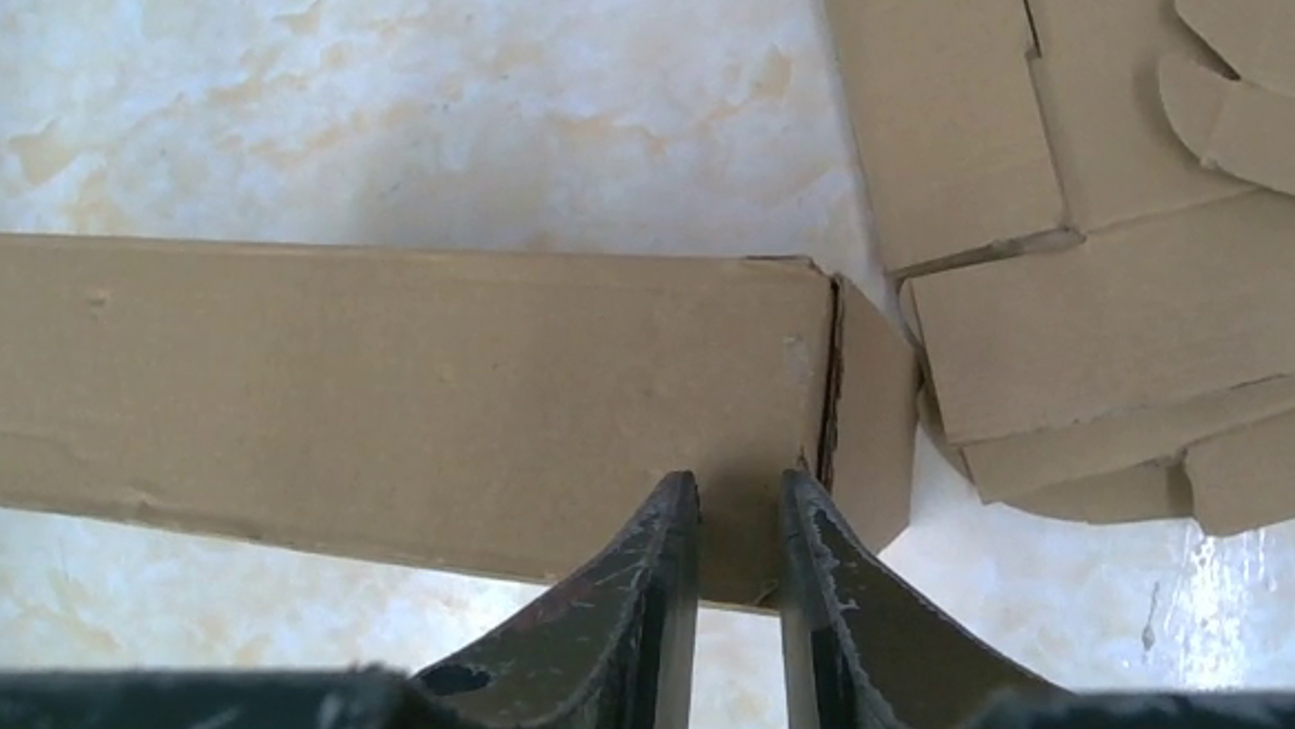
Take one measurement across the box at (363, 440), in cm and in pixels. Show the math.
True size ≈ 6.0 cm
Edge pixels: (359, 557), (372, 249)
Size in the image = √((372 − 359)² + (557 − 249)²) = 308 px
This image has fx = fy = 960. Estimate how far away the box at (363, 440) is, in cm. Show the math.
Depth = focal length × true size ÷ size in the image = 960 × 6.0 ÷ 308 = 18.7 cm
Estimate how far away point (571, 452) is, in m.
0.173
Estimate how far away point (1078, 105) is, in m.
0.308
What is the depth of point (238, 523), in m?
0.183
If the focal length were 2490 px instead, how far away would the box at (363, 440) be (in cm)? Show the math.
Depth = focal length × true size ÷ size in the image = 2490 × 6.0 ÷ 308 = 48.5 cm
